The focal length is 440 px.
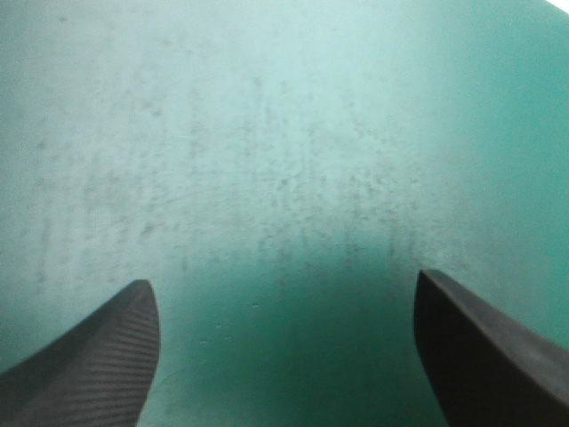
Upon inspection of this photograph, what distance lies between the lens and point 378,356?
0.351m

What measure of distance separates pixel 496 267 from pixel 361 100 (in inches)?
9.06

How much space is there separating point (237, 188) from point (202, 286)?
0.073 m

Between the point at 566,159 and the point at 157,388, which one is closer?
the point at 157,388

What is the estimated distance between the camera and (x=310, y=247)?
337mm

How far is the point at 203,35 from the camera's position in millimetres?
324

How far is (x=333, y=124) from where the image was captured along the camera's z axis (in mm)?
379

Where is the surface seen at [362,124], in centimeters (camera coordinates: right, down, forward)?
(7.3, -6.1, 39.7)

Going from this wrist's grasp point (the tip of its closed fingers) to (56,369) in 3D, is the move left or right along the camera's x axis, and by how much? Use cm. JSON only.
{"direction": "left", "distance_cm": 4.0}

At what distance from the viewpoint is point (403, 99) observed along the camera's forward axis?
43.6 cm

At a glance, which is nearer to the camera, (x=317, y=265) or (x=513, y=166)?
(x=317, y=265)

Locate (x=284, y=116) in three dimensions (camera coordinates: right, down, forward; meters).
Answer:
(0.002, -0.060, 0.350)

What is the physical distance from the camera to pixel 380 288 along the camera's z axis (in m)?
0.368

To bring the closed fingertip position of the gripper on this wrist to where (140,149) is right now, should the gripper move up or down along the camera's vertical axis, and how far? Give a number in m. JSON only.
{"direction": "up", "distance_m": 0.059}

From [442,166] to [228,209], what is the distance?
0.250 m

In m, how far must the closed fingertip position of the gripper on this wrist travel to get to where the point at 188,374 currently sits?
0.176

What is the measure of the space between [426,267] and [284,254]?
6.15 inches

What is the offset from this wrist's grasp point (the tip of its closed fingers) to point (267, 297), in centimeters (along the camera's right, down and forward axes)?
(-1.1, 4.3, 18.7)

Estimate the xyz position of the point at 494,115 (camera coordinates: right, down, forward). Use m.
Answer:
(0.250, -0.090, 0.520)

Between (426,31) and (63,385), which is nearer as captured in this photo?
(63,385)

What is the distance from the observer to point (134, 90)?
0.286 m

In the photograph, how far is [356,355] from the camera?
0.339 meters

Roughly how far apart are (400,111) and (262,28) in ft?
0.525

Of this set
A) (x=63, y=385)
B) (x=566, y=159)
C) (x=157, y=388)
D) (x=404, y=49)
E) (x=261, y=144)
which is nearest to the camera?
(x=63, y=385)

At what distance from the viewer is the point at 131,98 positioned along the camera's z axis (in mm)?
284

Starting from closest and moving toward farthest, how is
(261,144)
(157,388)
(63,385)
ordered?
(63,385) → (157,388) → (261,144)
